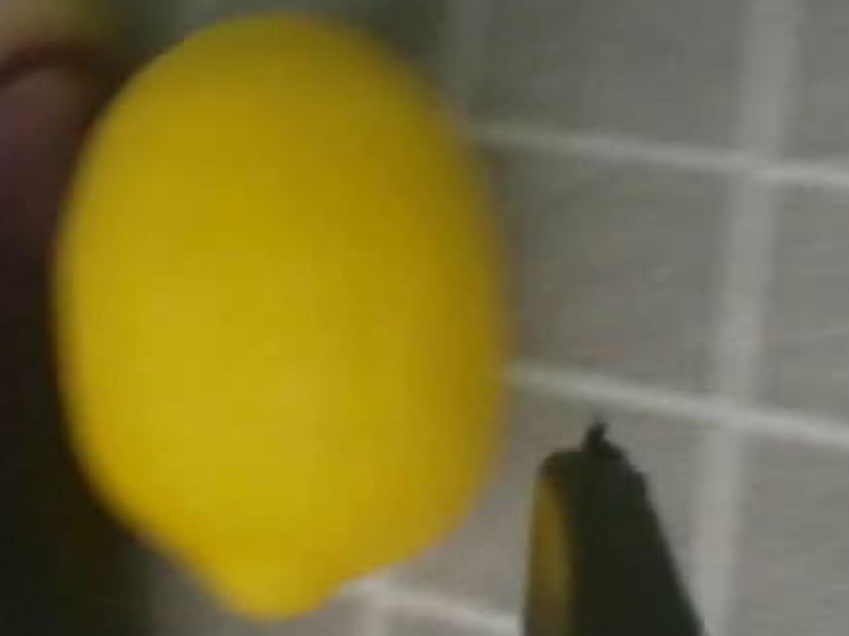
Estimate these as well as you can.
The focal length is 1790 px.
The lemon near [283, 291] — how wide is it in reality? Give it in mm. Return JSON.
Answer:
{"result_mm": 65}
